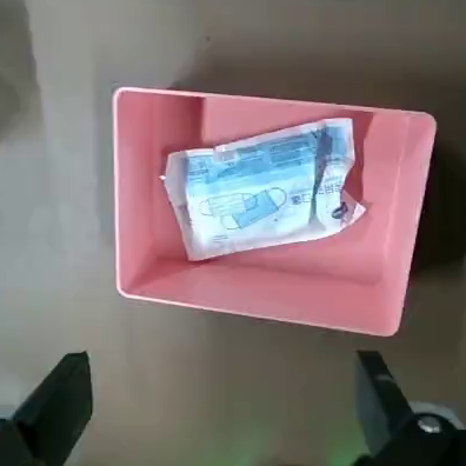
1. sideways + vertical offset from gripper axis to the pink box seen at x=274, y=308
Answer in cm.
right by 3.3, then down by 11.6
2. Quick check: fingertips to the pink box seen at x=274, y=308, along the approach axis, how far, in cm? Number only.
35.5
